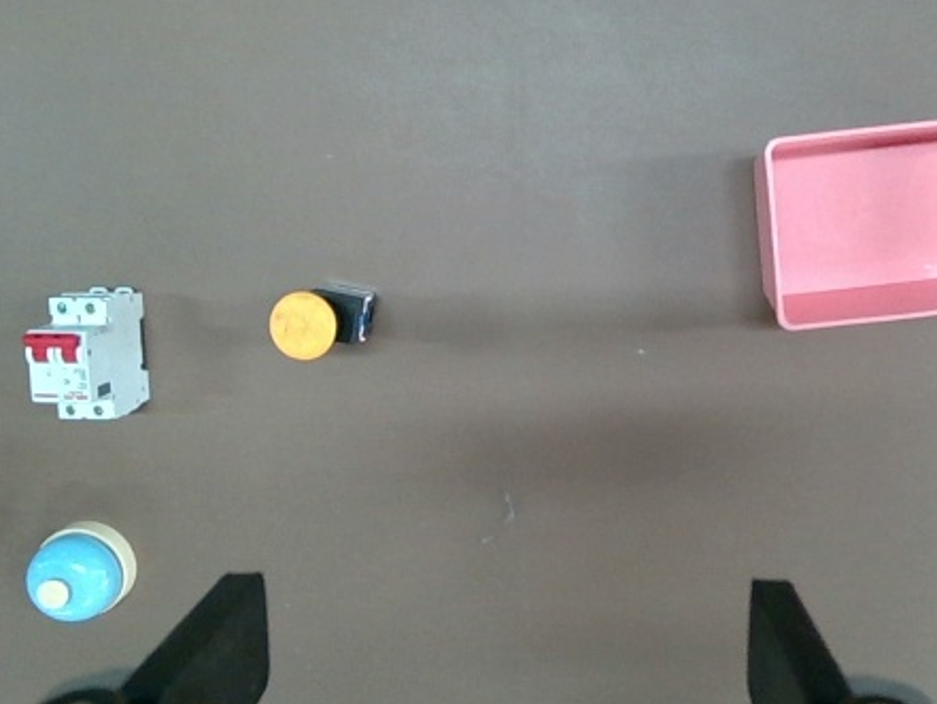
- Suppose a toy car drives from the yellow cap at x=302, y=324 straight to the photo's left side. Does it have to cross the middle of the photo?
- no
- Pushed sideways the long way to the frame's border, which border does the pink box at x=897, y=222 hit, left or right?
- left
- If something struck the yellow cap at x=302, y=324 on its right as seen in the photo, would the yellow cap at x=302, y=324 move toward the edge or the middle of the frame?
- the edge
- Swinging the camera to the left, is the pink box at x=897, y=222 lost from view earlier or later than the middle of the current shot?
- earlier
